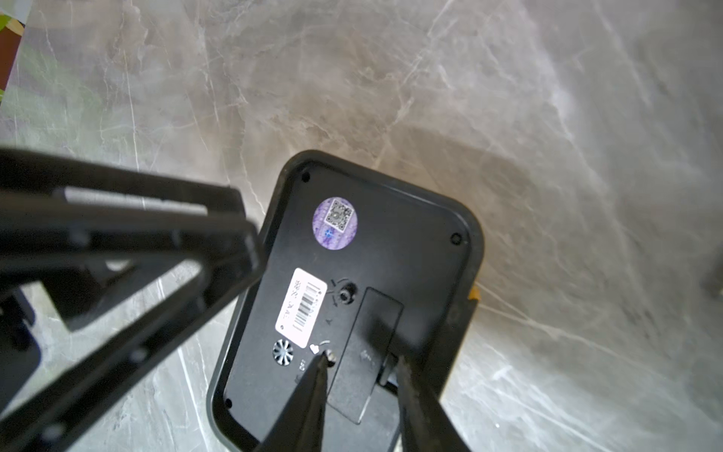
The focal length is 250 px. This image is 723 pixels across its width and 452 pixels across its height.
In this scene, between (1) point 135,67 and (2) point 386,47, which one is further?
(1) point 135,67

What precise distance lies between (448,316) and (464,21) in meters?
0.147

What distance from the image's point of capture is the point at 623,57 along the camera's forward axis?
0.118 metres

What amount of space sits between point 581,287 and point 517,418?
2.64 inches

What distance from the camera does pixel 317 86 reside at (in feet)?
0.553

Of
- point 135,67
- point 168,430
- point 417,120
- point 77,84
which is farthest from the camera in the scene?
point 77,84

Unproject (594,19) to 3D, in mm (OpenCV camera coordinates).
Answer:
(113, -93, 122)

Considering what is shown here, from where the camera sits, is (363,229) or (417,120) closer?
(363,229)

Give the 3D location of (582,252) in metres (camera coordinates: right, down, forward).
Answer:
(0.105, 0.012, 0.119)

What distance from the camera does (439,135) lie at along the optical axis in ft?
0.467

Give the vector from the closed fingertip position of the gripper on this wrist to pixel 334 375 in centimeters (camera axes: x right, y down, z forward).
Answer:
(-1.3, 1.4, 2.2)

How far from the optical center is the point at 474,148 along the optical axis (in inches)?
5.37

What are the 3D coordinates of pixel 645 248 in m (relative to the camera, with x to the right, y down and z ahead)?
(0.127, 0.010, 0.112)

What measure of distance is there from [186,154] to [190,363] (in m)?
0.152

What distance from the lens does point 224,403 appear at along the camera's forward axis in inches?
5.39

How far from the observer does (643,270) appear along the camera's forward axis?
0.112 meters

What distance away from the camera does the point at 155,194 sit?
3.91 inches

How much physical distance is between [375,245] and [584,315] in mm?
103

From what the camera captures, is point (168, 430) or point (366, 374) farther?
point (168, 430)

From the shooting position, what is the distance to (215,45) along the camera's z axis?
0.200m

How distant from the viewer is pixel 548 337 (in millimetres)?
122

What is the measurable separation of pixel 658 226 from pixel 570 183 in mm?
37

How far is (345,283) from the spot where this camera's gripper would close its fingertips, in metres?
0.034

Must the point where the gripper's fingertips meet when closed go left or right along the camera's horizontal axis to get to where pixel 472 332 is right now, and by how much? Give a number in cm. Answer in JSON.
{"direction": "right", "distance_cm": 5.8}

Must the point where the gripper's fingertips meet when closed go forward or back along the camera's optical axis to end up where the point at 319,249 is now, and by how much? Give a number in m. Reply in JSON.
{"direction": "forward", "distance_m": 0.027}

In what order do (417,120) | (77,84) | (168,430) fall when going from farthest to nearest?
1. (77,84)
2. (168,430)
3. (417,120)

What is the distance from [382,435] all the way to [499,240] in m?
0.101
